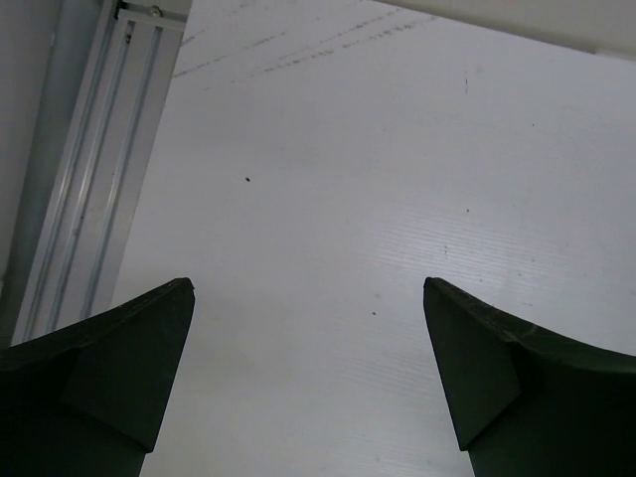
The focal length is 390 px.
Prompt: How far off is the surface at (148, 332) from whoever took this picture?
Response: Roughly 11.4 cm

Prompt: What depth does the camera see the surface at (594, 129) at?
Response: Roughly 39.6 cm

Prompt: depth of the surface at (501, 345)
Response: Roughly 8.6 cm

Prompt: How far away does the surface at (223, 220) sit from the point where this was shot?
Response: Roughly 37.7 cm

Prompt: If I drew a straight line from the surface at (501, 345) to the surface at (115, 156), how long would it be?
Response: Roughly 40.6 cm

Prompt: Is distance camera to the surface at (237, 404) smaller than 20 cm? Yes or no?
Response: No

